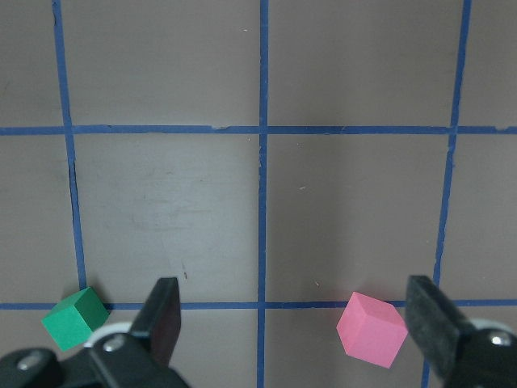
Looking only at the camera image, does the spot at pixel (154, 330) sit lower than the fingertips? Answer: Yes.
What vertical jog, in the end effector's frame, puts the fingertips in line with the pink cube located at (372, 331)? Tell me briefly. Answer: Shift 18.6 cm down.
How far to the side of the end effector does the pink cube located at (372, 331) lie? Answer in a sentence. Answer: The off-center distance of the pink cube located at (372, 331) from the gripper centerline is 11.3 cm to the right.
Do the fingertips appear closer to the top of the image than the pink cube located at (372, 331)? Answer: Yes.
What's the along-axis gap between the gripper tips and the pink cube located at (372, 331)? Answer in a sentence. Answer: Measured along the approach axis, the fingertips are short of the pink cube located at (372, 331) by 26.7 cm.
